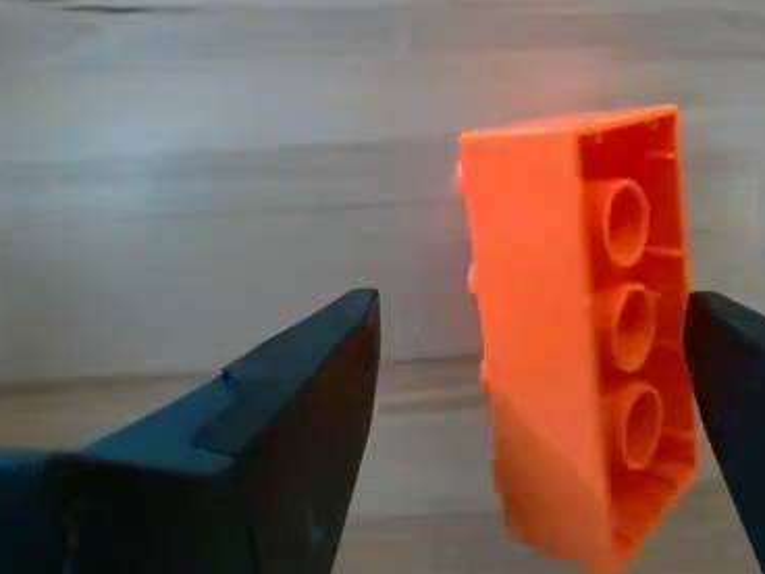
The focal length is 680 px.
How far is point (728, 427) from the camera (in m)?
0.09
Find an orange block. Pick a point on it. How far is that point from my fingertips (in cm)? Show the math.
Where the fingertips would meet: pixel (544, 326), depth ≈ 11.0 cm
Orange block: pixel (572, 177), depth ≈ 8.7 cm
Forward = object depth - fingertip depth = 8.7 - 11.0 = -2.3 cm
Right of the fingertips ≈ 0.1 cm
Down from the fingertips ≈ -2.3 cm
Straight-line distance = √(forward² + right² + down²) = √((-2.3)² + 0.1² + (-2.3)²) = 3.3 cm
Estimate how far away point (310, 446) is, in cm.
7.3
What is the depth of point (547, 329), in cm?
9.2
